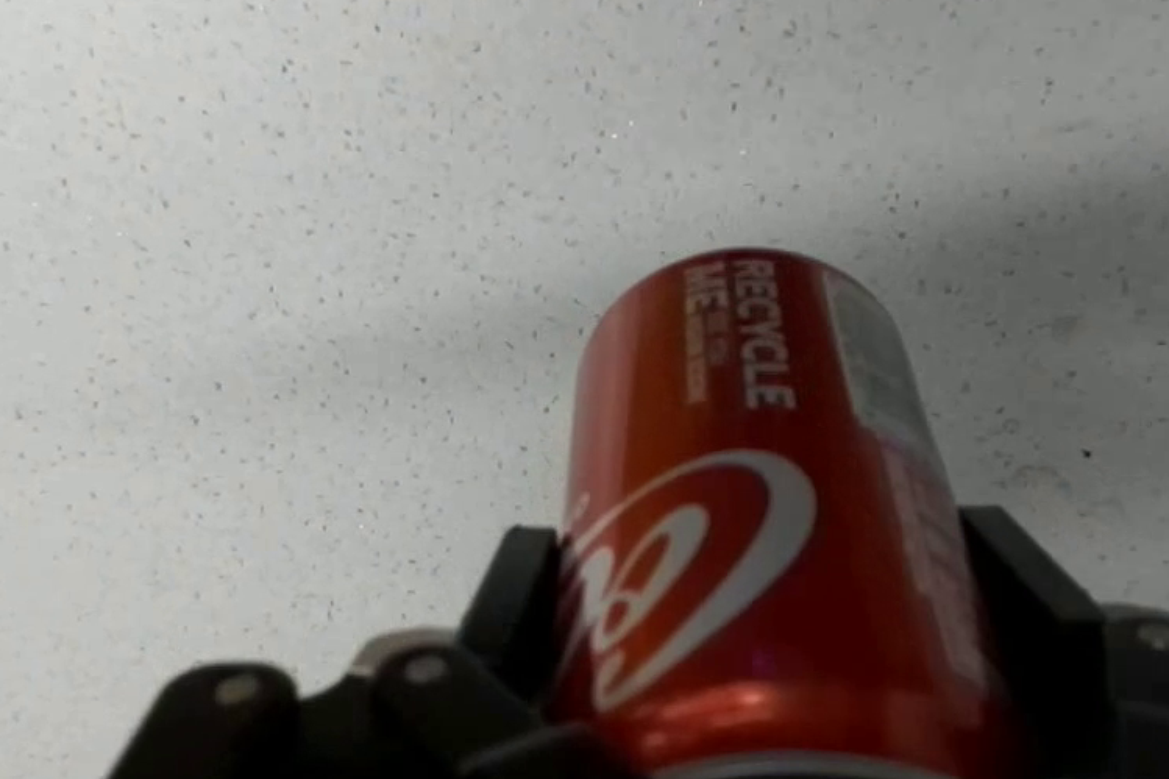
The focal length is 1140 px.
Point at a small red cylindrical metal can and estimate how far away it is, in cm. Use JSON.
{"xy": [781, 676], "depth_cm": 11.9}
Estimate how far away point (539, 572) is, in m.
0.15
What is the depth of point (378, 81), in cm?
41.6
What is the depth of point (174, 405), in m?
0.48
